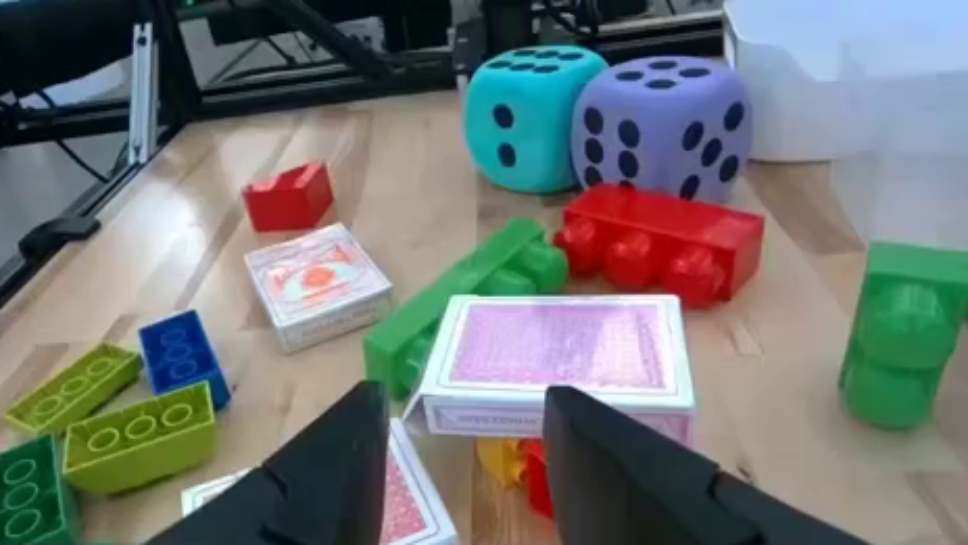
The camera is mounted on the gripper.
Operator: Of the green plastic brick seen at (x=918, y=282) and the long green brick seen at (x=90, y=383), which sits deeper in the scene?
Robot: The long green brick
